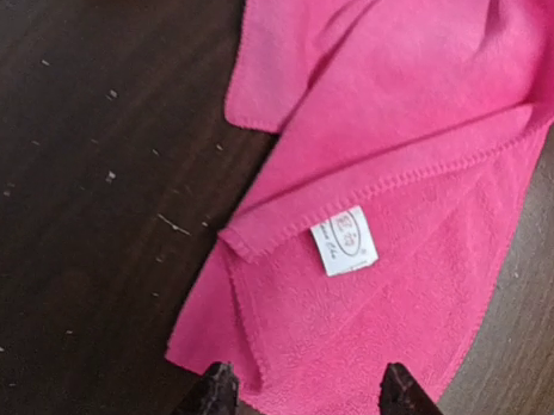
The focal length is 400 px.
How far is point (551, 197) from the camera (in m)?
0.207
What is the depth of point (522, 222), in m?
0.202
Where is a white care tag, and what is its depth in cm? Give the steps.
Position in the image: (343, 237)
Opposite edges: (320, 252), (369, 233)
Apparent size = sqrt((369 - 320)**2 + (252 - 233)**2) = 53 px
Physical size ~ 2.4 cm
Depth = focal length * physical size / apparent size = 400 * 2.4 / 53 = 18.1 cm
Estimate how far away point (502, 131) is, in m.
0.190
